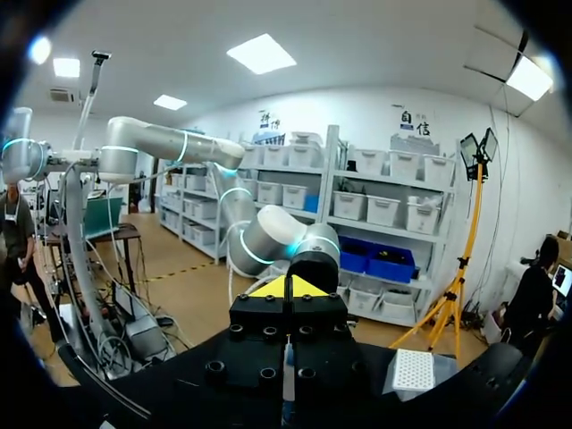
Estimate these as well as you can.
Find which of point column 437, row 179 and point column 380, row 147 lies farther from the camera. point column 380, row 147
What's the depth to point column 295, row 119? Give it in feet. 7.8 feet
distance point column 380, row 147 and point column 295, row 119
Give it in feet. 4.0 feet
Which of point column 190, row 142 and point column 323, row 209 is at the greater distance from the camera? point column 323, row 209
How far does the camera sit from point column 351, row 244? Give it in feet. 6.1 feet
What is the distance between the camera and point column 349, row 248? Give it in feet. 5.7 feet
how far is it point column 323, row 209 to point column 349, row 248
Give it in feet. 1.5 feet
